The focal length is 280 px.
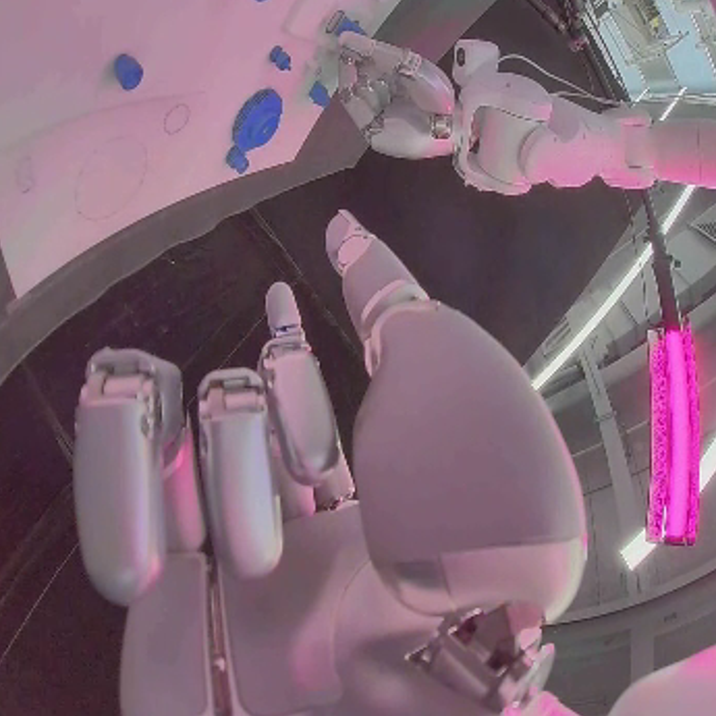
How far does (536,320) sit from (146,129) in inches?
55.83

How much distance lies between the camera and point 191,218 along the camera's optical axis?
0.30 metres

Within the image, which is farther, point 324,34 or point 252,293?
point 252,293

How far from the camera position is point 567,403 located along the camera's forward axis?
2304 mm

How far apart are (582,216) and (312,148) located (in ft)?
4.10

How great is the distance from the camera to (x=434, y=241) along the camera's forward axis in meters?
1.01

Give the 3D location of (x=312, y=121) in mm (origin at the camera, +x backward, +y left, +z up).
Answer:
(-362, 70, 287)

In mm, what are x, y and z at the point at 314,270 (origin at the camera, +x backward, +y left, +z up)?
(-1021, 164, 261)

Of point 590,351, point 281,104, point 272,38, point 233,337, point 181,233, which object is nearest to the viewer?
point 272,38

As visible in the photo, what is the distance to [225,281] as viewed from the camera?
32.74 inches

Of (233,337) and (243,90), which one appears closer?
(243,90)

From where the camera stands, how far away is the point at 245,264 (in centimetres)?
89.3

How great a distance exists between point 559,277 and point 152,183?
1441 mm

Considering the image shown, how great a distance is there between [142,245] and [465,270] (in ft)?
3.51

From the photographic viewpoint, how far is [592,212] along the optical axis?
3.162 feet

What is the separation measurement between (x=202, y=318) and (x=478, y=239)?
1.02 m

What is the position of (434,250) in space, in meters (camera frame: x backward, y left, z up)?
(-1.020, -0.296, 0.332)

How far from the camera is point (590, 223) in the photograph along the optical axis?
98.3cm

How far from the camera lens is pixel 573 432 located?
7.136 ft

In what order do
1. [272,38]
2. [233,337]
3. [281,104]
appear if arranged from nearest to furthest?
[272,38] → [281,104] → [233,337]

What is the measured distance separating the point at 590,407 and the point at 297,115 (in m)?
2.99

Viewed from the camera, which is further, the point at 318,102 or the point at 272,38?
the point at 318,102

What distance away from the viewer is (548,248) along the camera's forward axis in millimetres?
1026
